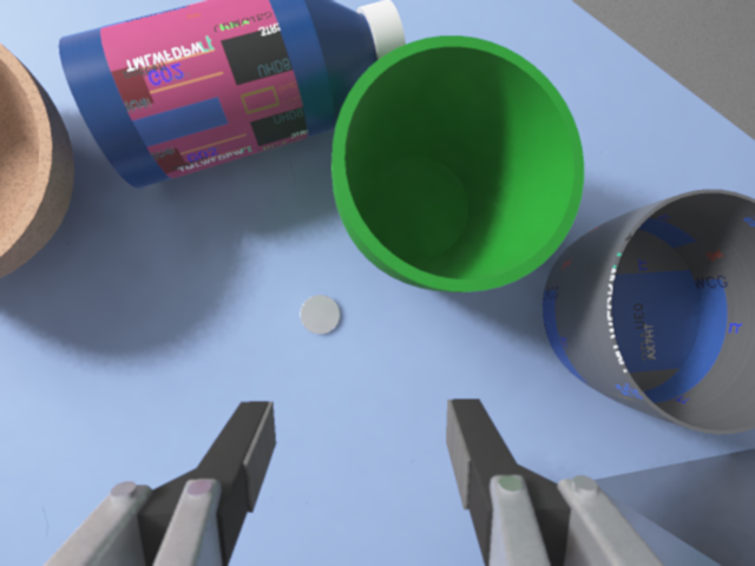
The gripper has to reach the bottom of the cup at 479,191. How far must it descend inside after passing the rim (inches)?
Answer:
3
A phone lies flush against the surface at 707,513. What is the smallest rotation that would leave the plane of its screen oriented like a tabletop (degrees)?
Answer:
90
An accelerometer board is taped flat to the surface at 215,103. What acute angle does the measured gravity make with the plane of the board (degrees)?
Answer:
53
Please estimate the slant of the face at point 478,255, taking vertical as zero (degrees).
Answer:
17
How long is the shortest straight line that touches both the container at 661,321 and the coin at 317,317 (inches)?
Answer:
4
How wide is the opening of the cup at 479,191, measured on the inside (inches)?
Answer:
3
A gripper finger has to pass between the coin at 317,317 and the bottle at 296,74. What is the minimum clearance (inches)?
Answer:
3
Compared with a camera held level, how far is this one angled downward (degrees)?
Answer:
82
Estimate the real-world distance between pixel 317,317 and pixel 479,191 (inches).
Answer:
4
